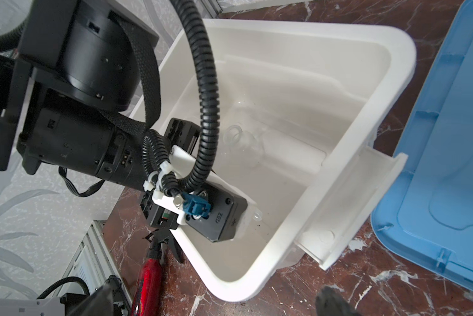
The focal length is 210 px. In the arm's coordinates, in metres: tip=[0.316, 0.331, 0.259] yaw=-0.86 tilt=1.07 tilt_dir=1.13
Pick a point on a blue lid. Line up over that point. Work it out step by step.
Blue lid: pixel (447, 216)
Going straight down, the gripper lands at: (324, 289)
Offset right in the image ≈ 0.137 m
Offset up in the image ≈ 0.066 m
Image right, in the arm's axes = (cos(yaw), sin(yaw)) = (cos(-0.86), sin(-0.86)) = (0.652, -0.758)
Image up, in the arm's axes = (-sin(yaw), cos(yaw)) = (0.758, 0.652)
Move = offset right × image right + offset up × image up = 0.137 × (0.652, -0.758) + 0.066 × (0.758, 0.652) = (0.139, -0.061) m
Goal = tip + move = (0.316, 0.331) + (0.139, -0.061) = (0.455, 0.270) m
Distance to move = √(0.139² + (-0.061)²) = 0.152 m
Lined up before the move (within 0.02 m)? 0.152 ≥ 0.02, so no
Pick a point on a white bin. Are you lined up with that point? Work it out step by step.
White bin: pixel (312, 82)
Going straight down, the gripper lands at: (324, 289)
Offset right in the image ≈ 0.056 m (measured parallel to the ground, though from here the point appears left of the landing spot)
Offset up in the image ≈ 0.204 m
Image right, in the arm's axes = (cos(yaw), sin(yaw)) = (cos(-0.86), sin(-0.86)) = (0.652, -0.758)
Image up, in the arm's axes = (-sin(yaw), cos(yaw)) = (0.758, 0.652)
Move = offset right × image right + offset up × image up = 0.056 × (0.652, -0.758) + 0.204 × (0.758, 0.652) = (0.191, 0.091) m
Goal = tip + move = (0.316, 0.331) + (0.191, 0.091) = (0.507, 0.422) m
Distance to move = √(0.191² + 0.091²) = 0.212 m
Lined up (within 0.02 m)? 0.212 ≥ 0.02, so no
